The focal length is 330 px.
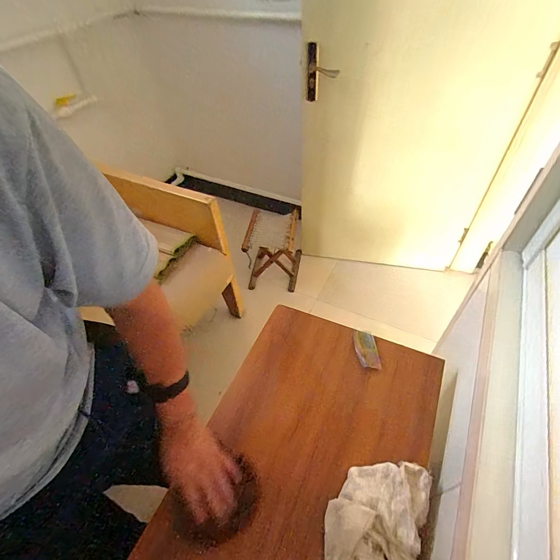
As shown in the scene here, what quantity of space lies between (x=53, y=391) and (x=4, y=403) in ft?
0.192

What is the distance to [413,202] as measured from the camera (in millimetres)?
1719

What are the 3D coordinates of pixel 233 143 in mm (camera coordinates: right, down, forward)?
(-279, -824, 1971)

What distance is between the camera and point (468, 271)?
1690 millimetres

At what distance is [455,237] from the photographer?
1.666 m

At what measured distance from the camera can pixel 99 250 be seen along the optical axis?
299 millimetres

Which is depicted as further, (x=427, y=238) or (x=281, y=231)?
(x=427, y=238)

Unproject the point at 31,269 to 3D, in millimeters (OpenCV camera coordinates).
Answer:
(-198, -8, 259)

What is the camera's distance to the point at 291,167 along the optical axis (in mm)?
1943

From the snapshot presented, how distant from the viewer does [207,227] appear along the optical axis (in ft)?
3.893

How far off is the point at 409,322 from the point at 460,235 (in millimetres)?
516

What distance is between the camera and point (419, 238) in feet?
5.847

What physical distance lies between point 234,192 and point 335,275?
2.841 ft

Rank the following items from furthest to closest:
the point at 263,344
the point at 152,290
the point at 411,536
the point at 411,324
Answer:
the point at 411,324
the point at 263,344
the point at 411,536
the point at 152,290

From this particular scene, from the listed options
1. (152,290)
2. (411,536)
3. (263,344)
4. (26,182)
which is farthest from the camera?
(263,344)

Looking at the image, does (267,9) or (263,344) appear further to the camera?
(267,9)

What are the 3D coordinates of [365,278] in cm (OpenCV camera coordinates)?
(46.3, -0.9, 177.1)

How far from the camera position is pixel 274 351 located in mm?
728

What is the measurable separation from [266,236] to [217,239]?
0.390 meters

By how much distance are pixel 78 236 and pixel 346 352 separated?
585mm

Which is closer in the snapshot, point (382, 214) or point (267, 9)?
point (267, 9)

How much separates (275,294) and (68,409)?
1346 mm

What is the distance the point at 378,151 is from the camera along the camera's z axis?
1.634 metres
